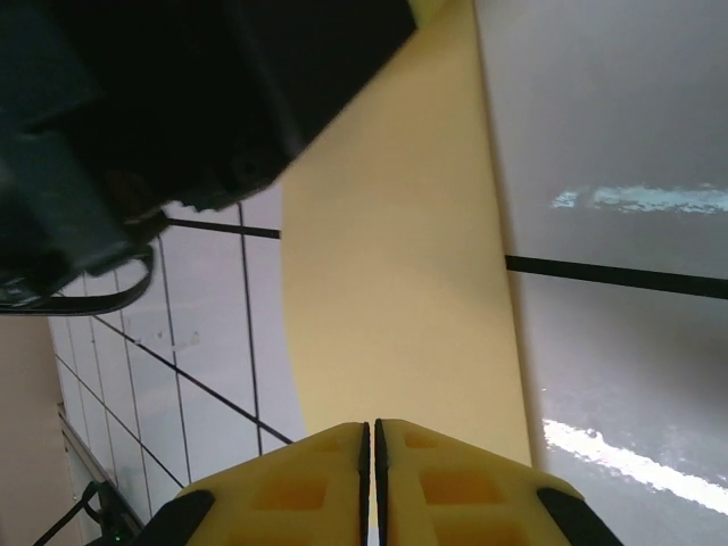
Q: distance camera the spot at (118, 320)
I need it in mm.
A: approx. 376 mm
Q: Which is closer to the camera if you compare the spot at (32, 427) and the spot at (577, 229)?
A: the spot at (577, 229)
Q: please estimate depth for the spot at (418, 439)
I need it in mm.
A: approx. 79 mm
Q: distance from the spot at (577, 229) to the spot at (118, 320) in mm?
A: approx. 375 mm
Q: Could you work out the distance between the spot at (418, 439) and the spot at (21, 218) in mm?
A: approx. 76 mm
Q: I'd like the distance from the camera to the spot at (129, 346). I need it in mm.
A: approx. 369 mm
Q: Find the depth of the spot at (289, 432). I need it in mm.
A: approx. 214 mm
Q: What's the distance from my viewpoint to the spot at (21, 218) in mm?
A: approx. 73 mm
